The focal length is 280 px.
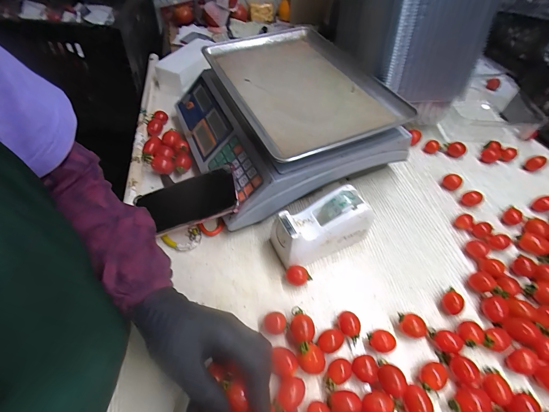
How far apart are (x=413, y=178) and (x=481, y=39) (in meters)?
0.227

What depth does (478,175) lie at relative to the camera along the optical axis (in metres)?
0.500

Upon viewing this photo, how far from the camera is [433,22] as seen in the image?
16.35 inches

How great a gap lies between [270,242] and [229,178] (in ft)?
0.373

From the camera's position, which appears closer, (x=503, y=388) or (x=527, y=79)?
(x=503, y=388)

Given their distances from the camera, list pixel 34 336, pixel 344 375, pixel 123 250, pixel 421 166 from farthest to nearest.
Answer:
pixel 421 166 → pixel 344 375 → pixel 123 250 → pixel 34 336

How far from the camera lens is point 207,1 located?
916 mm

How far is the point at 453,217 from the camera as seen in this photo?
0.444 metres

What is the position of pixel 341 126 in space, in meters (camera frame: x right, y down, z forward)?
(0.097, -0.115, 0.405)

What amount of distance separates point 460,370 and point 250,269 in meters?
0.266

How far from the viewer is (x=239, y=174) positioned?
41.3 cm

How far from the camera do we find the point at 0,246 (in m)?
0.169

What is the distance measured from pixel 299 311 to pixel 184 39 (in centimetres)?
87.1

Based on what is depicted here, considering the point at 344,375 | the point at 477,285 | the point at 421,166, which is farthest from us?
the point at 421,166

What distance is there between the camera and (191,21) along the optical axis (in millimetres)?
915

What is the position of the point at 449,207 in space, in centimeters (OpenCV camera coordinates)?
(28.8, 0.2, 46.1)

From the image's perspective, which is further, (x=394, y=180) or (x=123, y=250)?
(x=394, y=180)

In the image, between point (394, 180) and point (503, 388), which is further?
point (394, 180)

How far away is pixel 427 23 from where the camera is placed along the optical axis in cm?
41.7

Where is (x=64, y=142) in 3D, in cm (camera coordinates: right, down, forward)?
(-19.8, -6.0, 26.4)

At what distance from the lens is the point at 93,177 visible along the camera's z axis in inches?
11.94

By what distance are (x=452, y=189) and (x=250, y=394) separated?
443mm

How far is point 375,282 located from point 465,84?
374mm
